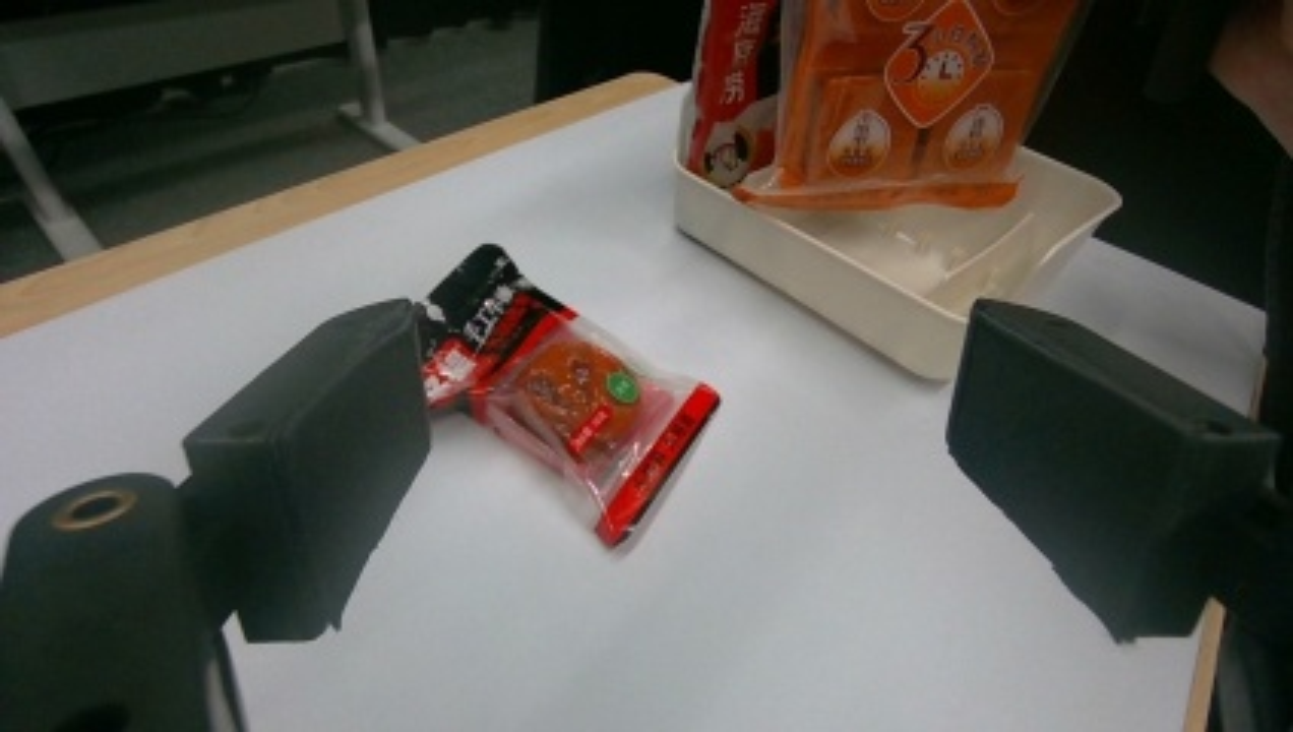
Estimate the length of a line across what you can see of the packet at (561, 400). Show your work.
Real size ~ 14.1 cm
Edge pixels: (429, 312), (670, 473)
Size in the image = sqrt((670 - 429)**2 + (473 - 312)**2) = 290 px
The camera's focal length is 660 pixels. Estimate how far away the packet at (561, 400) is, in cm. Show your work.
Depth = focal length * real size / size in the image = 660 * 14.1 / 290 = 32.1 cm
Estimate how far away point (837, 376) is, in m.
0.372
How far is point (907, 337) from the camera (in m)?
0.355
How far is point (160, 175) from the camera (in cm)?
159.7
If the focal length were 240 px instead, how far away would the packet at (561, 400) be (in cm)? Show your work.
Depth = focal length * real size / size in the image = 240 * 14.1 / 290 = 11.7 cm
